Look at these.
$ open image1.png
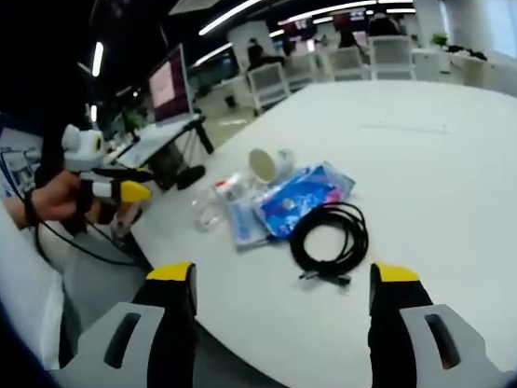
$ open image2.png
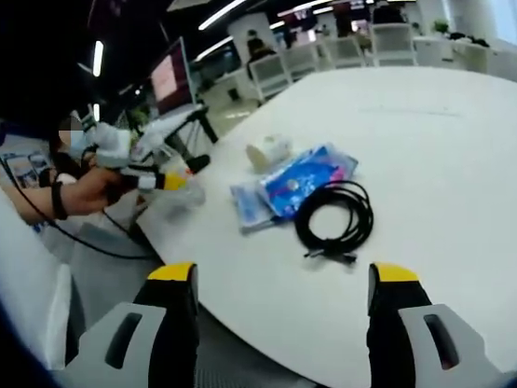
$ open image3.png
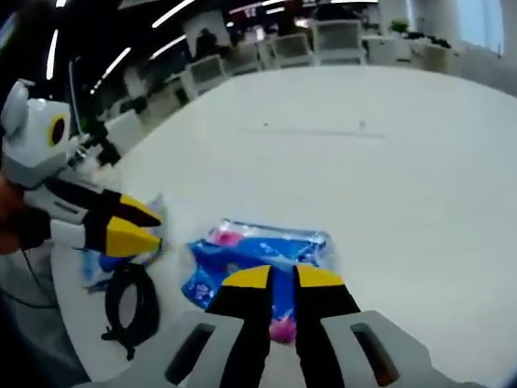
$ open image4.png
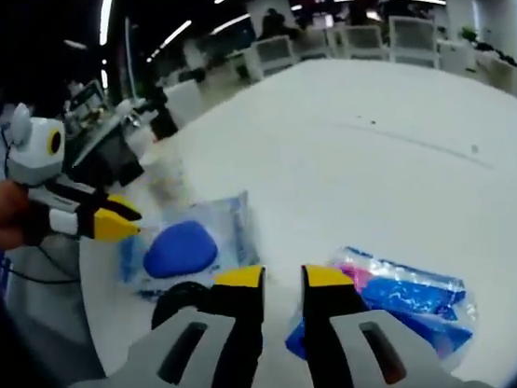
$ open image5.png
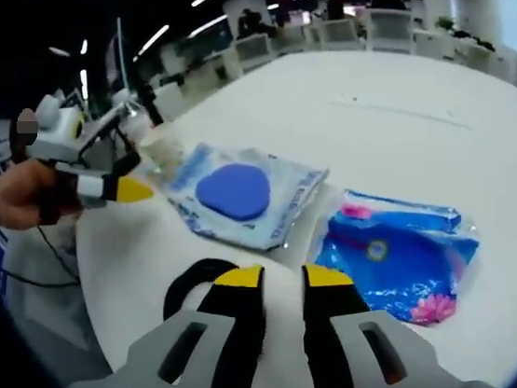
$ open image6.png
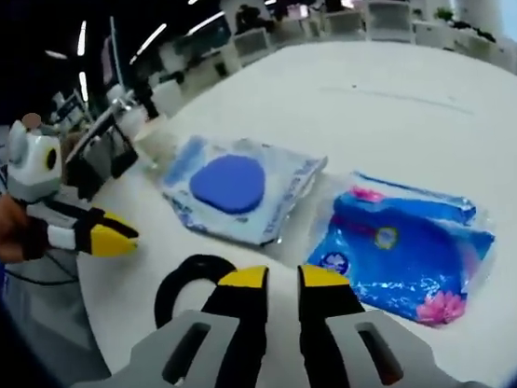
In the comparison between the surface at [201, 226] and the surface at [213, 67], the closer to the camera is the surface at [201, 226].
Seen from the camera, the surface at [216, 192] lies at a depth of 219 millimeters.
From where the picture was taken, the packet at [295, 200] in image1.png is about 313 millimeters away.
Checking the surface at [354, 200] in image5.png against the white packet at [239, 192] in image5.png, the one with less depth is the surface at [354, 200] in image5.png.
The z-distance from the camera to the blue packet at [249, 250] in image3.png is 179 millimeters.
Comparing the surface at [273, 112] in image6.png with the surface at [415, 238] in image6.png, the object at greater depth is the surface at [273, 112] in image6.png.
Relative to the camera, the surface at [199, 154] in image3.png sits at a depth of 391 millimeters.
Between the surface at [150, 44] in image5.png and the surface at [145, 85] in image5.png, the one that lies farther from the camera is the surface at [150, 44] in image5.png.
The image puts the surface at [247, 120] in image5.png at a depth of 383 millimeters.
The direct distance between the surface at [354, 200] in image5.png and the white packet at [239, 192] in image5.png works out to 128 millimeters.
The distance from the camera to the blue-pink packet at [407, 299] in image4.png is 105 millimeters.
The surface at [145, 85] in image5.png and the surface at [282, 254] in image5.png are 687 millimeters apart.
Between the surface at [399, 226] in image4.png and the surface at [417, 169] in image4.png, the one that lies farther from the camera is the surface at [417, 169] in image4.png.
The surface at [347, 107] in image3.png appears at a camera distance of 365 millimeters.
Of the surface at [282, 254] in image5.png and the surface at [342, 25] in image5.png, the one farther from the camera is the surface at [342, 25] in image5.png.
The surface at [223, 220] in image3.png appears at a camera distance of 244 millimeters.
